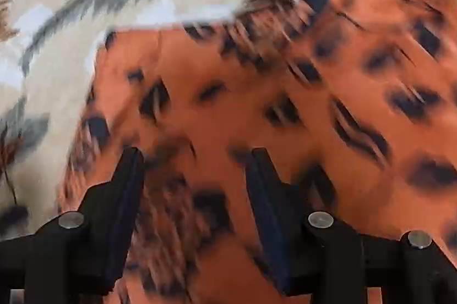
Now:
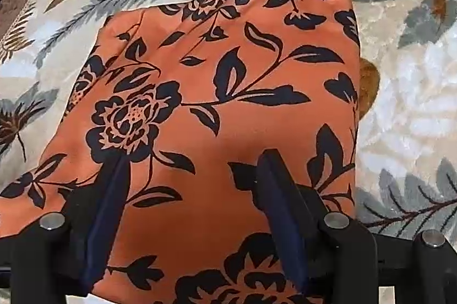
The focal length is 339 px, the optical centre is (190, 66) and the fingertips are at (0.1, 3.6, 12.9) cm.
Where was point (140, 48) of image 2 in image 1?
[159, 97]
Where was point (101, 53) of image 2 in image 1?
[105, 104]
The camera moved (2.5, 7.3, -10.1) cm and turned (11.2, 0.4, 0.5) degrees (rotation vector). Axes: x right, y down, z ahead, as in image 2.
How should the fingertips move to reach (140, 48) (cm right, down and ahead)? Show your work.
Same point in image 1: (159, 97)
Lens distortion: small
With the camera's turn undone = (159, 97) rotated by (-11.2, -0.4, -0.5) degrees = (156, 166)
Parallax in y = 166 - 48 = 118 px
Pixels from centre = 166 - 66 = 100 px
Depth = (focal length × move down - pixels from centre × move ahead) / parallax = (339 × 7.3 - 100 × (-10.1)) / 118 = (2474.7 - (-1010)) / 118 = 3484.7 / 118 = 29.5 cm
Right of the camera = (x - centre x) × depth / focal length = (140 - 190) × 29.5 / 339 = -4.4 cm
Down from the camera = (y - centre y) × depth / focal length = (48 - 66) × 29.5 / 339 = -1.6 cm
Offset = (right, down, depth) - fingertips = (-4.4, -1.6, 29.5) - (0.1, 3.6, 12.9) = (-4.5, -5.2, 16.6) cm
Between the fingers? no
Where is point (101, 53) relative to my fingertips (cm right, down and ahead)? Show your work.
Same point in image 1: (105, 104)
Lens distortion: small
With the camera's turn undone = (105, 104) rotated by (-11.2, -0.4, -0.5) degrees = (99, 174)
Parallax in y = 174 - 53 = 121 px
Pixels from centre = 174 - 66 = 108 px
Depth = (focal length × move down - pixels from centre × move ahead) / parallax = (339 × 7.3 - 108 × (-10.1)) / 121 = (2474.7 - (-1090.8)) / 121 = 3565.5 / 121 = 29.5 cm
Right of the camera ≈ -7.9 cm
Down from the camera ≈ -1.2 cm
Offset = (right, down, depth) - fingertips = (-7.9, -1.2, 29.5) - (0.1, 3.6, 12.9) = (-8.0, -4.8, 16.6) cm
Between the fingers? no
